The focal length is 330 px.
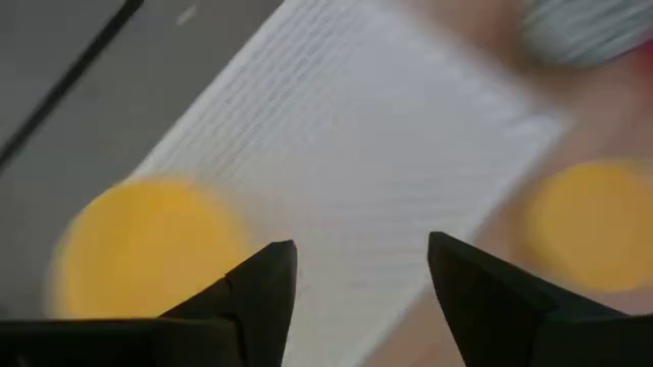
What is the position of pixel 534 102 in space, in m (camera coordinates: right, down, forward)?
(0.227, -0.094, 0.364)

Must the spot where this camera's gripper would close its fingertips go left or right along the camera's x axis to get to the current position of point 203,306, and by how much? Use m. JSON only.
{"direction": "left", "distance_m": 0.034}

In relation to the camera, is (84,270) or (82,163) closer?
(84,270)

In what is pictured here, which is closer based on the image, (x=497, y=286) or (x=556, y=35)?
(x=497, y=286)

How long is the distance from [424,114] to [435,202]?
6.2cm

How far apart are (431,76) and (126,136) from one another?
1.098 ft

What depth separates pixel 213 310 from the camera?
6.0cm

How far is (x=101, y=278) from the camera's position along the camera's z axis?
193 mm

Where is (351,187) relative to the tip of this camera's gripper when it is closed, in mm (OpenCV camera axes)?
(5, -19, 121)

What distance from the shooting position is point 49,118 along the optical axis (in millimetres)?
394

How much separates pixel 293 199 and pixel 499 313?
6.94 inches

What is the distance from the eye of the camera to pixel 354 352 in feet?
0.73

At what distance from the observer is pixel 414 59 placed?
0.24 m

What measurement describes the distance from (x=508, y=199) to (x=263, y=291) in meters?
0.35

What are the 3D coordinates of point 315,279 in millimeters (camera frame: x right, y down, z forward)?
(-9, 64, 226)

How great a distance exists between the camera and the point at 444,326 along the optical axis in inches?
13.49

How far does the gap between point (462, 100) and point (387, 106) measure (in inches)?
2.10

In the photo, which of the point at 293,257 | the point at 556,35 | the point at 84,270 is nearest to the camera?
the point at 293,257

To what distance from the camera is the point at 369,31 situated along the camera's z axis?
0.24m

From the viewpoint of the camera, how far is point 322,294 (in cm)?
22.5

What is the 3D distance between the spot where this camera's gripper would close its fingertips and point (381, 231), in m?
0.12

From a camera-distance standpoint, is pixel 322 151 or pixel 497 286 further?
pixel 322 151

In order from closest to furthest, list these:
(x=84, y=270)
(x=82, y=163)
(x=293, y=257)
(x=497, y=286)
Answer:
(x=497, y=286), (x=293, y=257), (x=84, y=270), (x=82, y=163)

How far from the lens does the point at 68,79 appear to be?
405mm

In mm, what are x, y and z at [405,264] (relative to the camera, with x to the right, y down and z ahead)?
(51, 52, 222)

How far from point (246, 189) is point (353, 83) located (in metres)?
0.11

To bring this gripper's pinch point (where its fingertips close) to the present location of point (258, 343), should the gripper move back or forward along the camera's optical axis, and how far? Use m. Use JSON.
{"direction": "back", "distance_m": 0.041}
